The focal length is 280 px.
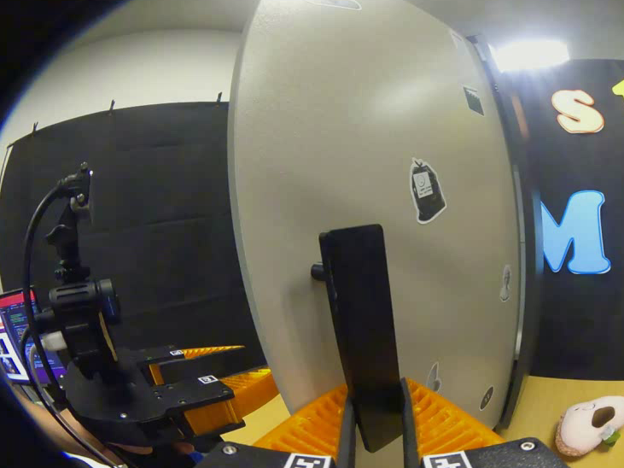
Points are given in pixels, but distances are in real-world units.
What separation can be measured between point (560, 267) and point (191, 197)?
1.23m

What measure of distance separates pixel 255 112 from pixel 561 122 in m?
1.04

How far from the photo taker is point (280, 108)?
11.4 centimetres

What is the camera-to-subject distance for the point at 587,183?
0.48 metres

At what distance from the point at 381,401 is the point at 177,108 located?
3.815 ft

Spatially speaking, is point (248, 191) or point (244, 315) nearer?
point (248, 191)

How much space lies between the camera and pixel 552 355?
0.49 m

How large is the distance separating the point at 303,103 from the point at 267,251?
0.266 ft

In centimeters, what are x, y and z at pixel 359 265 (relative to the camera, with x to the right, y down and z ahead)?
(1.8, 1.3, 10.1)

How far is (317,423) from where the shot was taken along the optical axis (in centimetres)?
8.4

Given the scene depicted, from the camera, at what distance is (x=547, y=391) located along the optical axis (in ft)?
1.30

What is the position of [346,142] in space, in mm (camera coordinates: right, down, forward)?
(16, -53, 131)

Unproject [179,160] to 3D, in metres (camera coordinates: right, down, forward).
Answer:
(-0.502, -0.308, 0.890)

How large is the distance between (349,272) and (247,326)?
97.8cm

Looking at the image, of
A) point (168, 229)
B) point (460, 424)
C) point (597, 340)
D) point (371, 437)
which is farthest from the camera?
point (168, 229)

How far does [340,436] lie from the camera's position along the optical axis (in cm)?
7.3

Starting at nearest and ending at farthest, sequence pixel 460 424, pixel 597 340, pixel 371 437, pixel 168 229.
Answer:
pixel 460 424, pixel 371 437, pixel 597 340, pixel 168 229

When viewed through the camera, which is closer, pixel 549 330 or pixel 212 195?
pixel 549 330

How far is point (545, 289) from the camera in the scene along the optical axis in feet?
1.83

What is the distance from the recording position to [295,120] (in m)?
0.12

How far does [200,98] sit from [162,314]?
972 mm

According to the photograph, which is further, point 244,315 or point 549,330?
point 244,315

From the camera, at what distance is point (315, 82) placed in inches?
4.85
